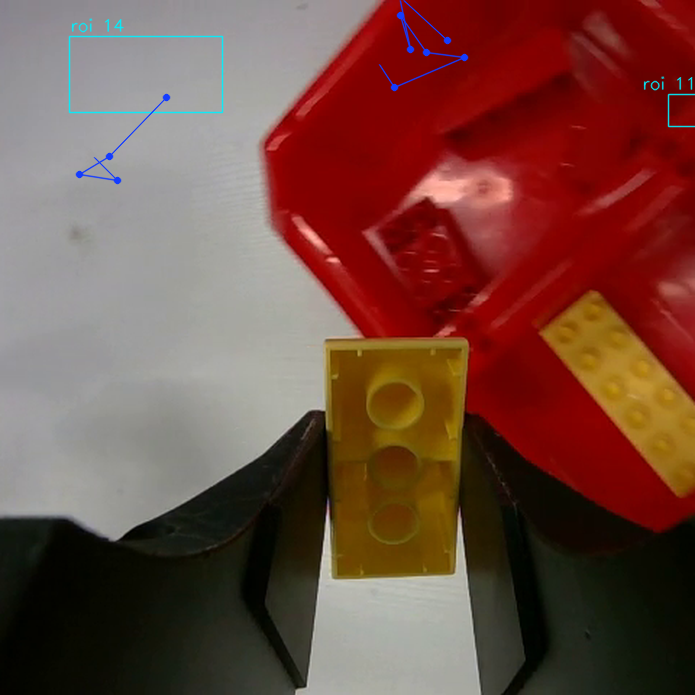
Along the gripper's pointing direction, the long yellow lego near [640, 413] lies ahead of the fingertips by 61 millimeters.
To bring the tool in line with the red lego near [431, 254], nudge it right.
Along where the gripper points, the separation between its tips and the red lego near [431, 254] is 130 millimeters.
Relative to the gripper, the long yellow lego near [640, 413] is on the right.
